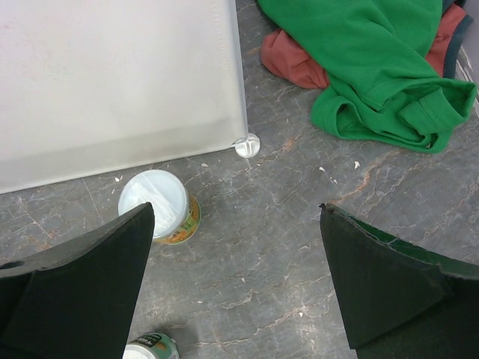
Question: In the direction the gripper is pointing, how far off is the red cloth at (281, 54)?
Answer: 30.9 centimeters.

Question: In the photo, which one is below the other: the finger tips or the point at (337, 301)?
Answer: The point at (337, 301).

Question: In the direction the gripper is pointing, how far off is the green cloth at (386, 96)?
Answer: 21.9 centimeters.

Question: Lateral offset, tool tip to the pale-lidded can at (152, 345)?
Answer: Left: 8.9 centimeters.

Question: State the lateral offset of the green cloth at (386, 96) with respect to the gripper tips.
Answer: Right: 18.2 centimeters.

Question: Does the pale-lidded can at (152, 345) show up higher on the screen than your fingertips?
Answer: No.

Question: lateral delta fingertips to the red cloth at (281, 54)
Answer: Right: 6.2 centimeters.

